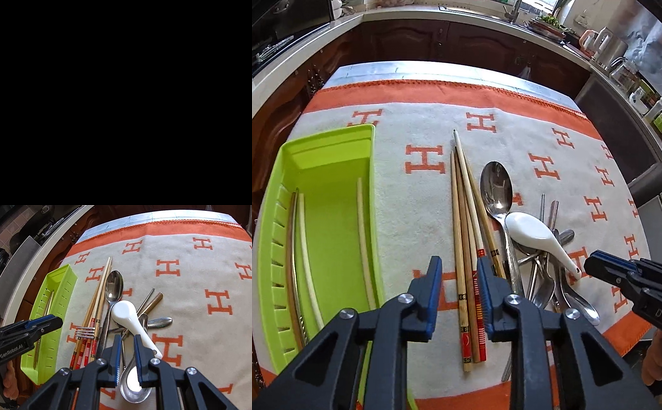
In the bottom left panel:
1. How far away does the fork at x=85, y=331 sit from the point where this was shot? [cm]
Maybe 20.5 centimetres.
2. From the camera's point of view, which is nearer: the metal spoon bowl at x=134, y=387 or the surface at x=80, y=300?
The closer one is the metal spoon bowl at x=134, y=387.
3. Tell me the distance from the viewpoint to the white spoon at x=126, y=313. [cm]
It's roughly 18.1 centimetres from the lens.
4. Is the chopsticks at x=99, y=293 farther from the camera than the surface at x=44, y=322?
yes
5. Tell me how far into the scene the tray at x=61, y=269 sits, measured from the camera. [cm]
The depth is 29.2 centimetres.
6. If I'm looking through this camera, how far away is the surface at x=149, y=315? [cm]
Approximately 18.7 centimetres.
